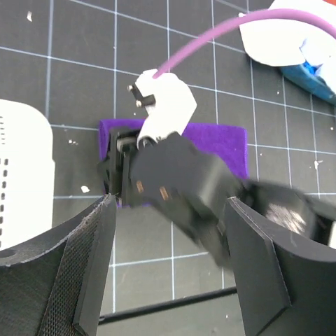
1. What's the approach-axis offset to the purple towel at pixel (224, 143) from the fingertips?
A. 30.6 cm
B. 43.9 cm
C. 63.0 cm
A
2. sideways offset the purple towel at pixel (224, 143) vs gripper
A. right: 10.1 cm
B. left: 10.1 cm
A
